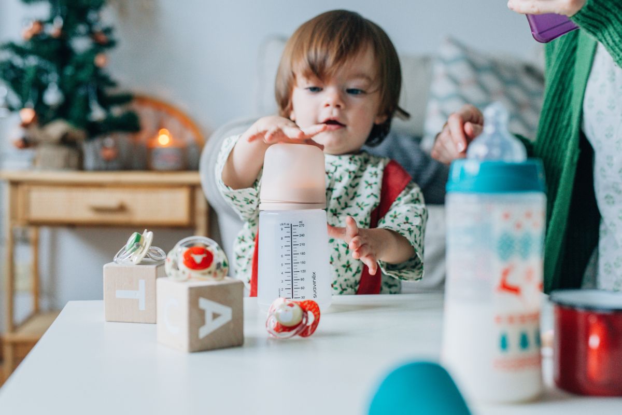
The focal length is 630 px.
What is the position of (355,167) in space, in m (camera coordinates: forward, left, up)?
(1.04, -0.07, 0.07)

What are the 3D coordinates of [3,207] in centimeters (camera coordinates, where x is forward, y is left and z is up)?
(249, 122, 0)

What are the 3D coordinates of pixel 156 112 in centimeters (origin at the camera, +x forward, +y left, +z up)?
(255, 63, 38)

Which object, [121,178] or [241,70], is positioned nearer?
[121,178]

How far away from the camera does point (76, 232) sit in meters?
2.55

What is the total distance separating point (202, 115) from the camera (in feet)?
8.45

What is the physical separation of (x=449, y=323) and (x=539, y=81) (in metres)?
2.27

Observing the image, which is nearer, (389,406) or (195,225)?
(389,406)

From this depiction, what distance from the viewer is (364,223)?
1.00 metres

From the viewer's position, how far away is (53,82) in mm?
2301

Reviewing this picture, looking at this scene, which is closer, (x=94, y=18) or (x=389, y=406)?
(x=389, y=406)

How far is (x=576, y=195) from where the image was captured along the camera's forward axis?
1.09 m

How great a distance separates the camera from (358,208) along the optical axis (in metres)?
1.02

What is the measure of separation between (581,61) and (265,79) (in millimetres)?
1527

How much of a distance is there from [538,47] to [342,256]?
1884 millimetres

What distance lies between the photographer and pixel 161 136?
2.42 metres

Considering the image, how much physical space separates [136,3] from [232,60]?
439 millimetres

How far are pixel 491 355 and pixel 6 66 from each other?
7.28 ft

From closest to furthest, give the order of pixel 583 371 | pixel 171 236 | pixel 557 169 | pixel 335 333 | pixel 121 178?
pixel 583 371
pixel 335 333
pixel 557 169
pixel 121 178
pixel 171 236

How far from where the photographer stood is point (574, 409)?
0.41 meters

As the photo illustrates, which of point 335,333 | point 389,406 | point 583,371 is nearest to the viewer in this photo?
point 389,406

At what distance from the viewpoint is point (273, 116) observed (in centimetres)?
75

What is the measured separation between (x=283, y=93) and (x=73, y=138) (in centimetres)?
147
